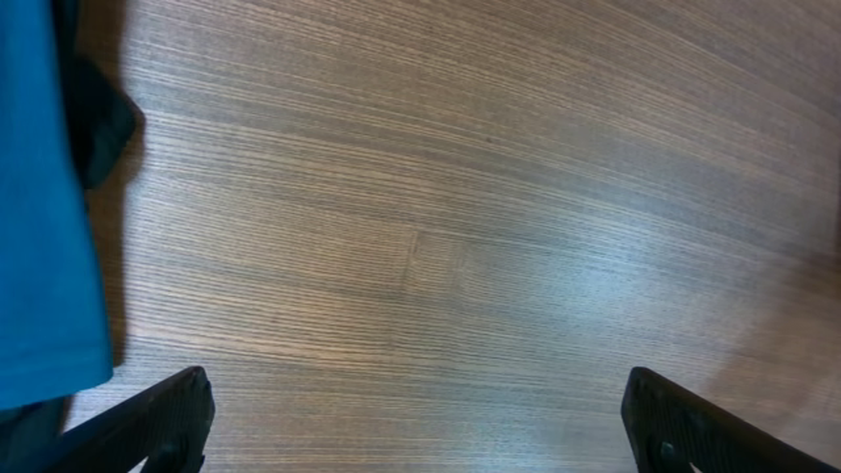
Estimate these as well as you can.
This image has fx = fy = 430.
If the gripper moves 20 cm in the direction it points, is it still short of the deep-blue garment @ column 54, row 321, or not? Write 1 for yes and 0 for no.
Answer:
0
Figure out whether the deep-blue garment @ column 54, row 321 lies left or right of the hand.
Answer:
left
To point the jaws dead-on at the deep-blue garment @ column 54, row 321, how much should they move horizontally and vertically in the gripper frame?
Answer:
left: 18.7 cm / down: 6.1 cm
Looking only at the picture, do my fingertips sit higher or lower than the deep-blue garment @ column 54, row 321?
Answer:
lower
